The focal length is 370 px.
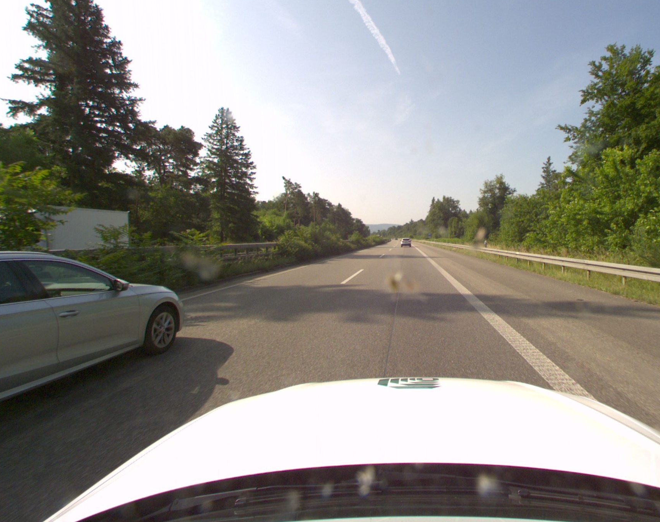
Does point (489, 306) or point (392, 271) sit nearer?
point (489, 306)

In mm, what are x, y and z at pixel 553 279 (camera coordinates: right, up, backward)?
(7729, -673, -11819)

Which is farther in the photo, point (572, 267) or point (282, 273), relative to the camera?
point (282, 273)

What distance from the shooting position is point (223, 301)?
10055 millimetres

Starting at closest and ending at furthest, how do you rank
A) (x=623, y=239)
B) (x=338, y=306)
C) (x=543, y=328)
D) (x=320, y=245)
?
(x=543, y=328) → (x=338, y=306) → (x=623, y=239) → (x=320, y=245)

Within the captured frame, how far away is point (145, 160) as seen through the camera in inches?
1810

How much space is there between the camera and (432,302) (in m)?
8.46

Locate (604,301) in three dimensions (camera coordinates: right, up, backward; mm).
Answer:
(6227, -951, -7552)

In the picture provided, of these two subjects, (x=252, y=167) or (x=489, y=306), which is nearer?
(x=489, y=306)

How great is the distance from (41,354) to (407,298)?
6854 mm

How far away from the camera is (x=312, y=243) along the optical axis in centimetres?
3170

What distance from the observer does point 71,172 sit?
42.6m

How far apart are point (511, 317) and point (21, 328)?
6583 millimetres

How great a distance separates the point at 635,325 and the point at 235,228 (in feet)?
248

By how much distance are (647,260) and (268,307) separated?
29.5ft

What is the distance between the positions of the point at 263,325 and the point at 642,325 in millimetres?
6474

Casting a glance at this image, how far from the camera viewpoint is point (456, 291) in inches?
396

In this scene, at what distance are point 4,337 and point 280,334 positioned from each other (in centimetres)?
324

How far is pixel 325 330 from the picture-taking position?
639 cm

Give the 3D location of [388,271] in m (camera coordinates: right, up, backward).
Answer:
(2.71, -0.48, -16.72)

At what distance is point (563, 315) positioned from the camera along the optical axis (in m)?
6.45

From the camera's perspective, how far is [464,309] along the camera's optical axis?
7486 mm

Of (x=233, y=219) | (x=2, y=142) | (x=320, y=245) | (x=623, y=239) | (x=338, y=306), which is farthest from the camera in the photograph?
(x=233, y=219)
